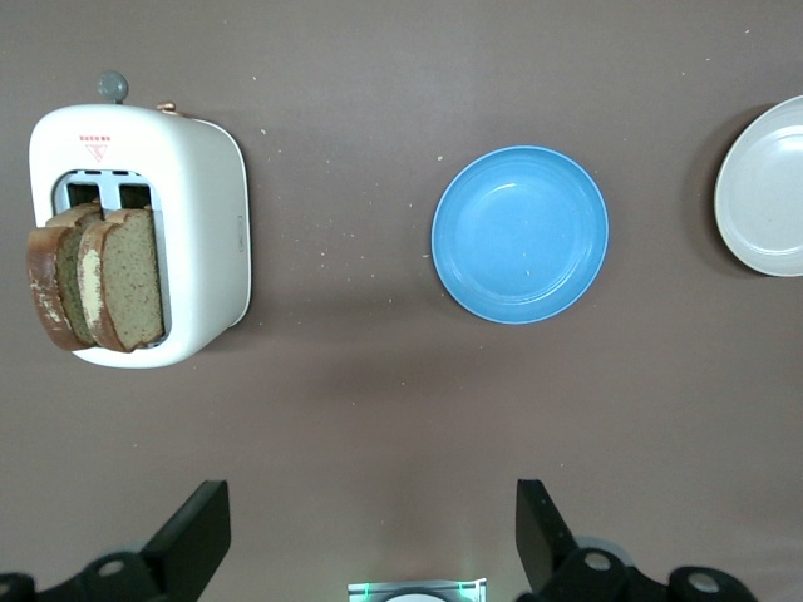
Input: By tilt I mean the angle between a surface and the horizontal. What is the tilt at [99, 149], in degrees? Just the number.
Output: 3
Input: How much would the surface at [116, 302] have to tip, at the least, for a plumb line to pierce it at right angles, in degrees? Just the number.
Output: 88
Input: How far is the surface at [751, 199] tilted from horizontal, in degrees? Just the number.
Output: 2
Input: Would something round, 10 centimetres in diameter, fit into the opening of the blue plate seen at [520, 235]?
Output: yes
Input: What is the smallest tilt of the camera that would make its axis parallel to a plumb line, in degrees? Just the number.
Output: 14
